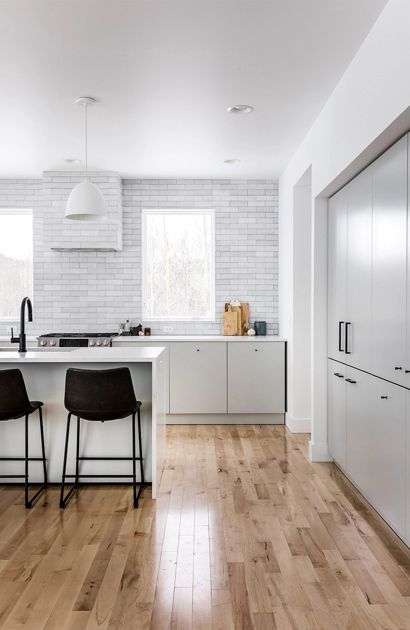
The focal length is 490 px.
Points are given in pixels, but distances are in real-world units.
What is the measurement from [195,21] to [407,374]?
7.17 ft

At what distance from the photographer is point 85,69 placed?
10.5 feet

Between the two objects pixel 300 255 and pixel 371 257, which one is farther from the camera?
pixel 300 255

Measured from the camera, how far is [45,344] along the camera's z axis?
5.42 meters

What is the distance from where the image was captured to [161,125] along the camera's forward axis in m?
4.21

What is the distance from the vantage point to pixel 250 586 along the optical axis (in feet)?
7.42

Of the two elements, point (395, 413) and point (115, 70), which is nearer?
point (395, 413)

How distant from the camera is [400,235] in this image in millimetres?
2537

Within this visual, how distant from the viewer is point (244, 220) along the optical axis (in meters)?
6.06

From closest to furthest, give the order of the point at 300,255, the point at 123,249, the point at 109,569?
the point at 109,569, the point at 300,255, the point at 123,249

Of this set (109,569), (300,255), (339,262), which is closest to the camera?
(109,569)

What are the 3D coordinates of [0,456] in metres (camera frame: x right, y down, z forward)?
(-1.52, 1.05, 3.63)

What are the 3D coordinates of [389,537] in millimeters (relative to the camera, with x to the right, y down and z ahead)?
(1048, 1261, 2770)

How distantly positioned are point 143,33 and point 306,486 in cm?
314

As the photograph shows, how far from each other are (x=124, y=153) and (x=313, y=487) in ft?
11.9

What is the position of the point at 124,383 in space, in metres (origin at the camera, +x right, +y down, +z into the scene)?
(-0.53, 0.44, 3.18)

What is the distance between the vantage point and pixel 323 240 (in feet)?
13.3

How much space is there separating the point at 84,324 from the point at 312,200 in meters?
3.21

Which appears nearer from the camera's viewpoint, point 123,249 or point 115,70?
point 115,70

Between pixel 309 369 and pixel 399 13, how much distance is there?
345 centimetres

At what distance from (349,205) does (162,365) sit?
1832 mm

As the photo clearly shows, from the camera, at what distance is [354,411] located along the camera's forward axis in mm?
3359

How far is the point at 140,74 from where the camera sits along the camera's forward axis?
128 inches
